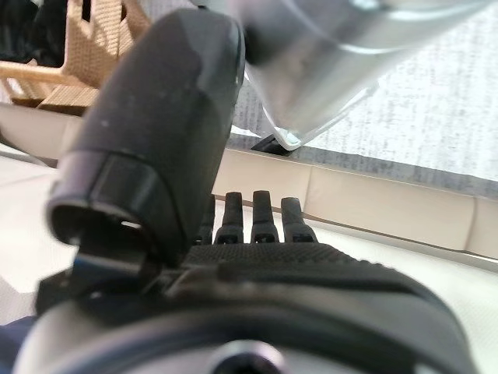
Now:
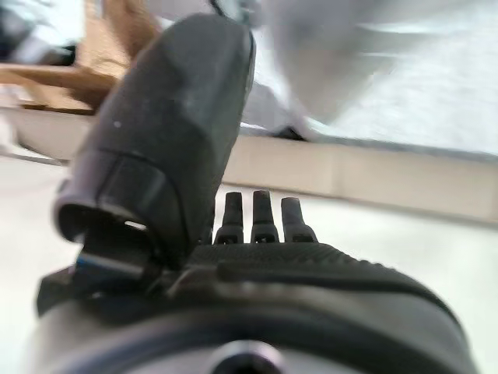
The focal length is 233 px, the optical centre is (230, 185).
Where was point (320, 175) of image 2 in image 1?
[295, 192]
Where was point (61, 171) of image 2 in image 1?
[33, 171]
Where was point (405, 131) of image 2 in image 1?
[393, 148]
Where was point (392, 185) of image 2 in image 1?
[368, 207]
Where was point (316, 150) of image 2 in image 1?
[293, 166]
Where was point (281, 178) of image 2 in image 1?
hidden
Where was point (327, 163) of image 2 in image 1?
[304, 180]
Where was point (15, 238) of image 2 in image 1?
out of view
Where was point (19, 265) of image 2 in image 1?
out of view
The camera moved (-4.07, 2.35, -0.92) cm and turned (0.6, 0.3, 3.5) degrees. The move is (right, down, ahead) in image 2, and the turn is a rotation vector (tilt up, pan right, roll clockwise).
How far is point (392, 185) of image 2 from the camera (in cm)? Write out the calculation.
Same point in image 1: (368, 207)
Lens distortion: small
With the camera's turn undone = (368, 207) rotated by (-0.6, -0.3, -3.5) degrees = (368, 201)
Parallax in x = 368 - 392 = -24 px
Pixels from centre = 368 - 230 = 138 px
Depth = (focal length × move right - pixels from centre × move ahead) / parallax = (233 × (-4.07) - 138 × (-0.92)) / (-24) = (-948.31 - (-126.96)) / (-24) = -821.35 / (-24) = 34.2 cm
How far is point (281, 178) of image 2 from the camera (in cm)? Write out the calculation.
Same point in image 1: hidden, so can't triangulate
Estimated depth ≈ 36.6 cm
